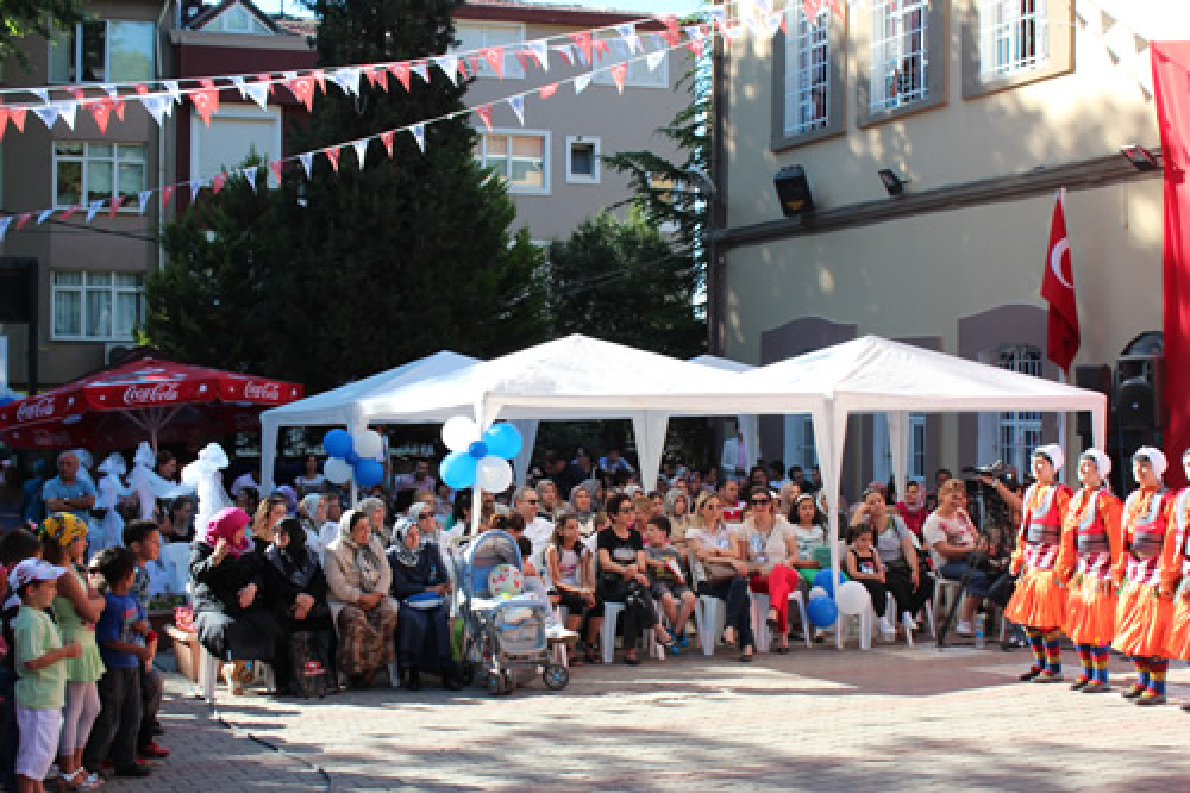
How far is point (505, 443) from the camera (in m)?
12.883
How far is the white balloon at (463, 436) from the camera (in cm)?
1306.2
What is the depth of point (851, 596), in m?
13.133
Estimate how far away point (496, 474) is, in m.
12.719
